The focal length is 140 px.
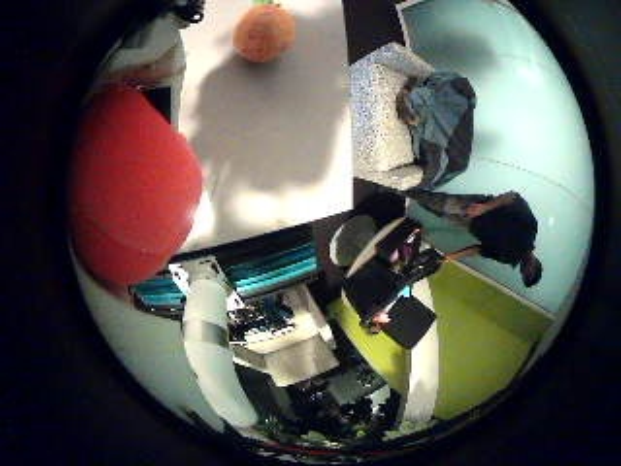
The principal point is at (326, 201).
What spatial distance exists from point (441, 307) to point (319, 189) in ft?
6.773

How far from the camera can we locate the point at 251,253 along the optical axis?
0.944 feet

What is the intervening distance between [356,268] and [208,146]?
97.8cm

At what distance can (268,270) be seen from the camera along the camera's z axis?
32.2 centimetres

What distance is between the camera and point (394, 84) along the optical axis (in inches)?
26.47

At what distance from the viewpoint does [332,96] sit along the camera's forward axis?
0.237 meters

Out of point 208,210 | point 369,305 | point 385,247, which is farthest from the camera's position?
point 385,247

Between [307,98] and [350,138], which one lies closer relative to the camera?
[307,98]

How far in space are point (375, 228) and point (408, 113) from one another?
1258mm

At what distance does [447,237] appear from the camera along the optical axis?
144.5cm

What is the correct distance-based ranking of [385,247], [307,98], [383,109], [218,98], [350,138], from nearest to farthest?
[218,98], [307,98], [350,138], [383,109], [385,247]

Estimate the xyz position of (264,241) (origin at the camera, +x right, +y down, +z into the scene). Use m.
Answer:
(-0.142, 0.096, 0.298)

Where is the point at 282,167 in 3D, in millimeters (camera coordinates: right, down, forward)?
(-78, -51, 234)

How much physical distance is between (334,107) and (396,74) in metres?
0.825

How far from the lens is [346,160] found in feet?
0.958

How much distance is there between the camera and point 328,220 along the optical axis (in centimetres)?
126.6

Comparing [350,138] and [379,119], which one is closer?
[350,138]

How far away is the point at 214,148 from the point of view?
0.172 m

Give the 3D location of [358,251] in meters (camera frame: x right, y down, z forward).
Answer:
(0.334, 0.608, 1.595)

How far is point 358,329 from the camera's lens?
1.322 m

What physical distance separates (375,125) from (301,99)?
633mm

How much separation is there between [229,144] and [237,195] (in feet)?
0.260
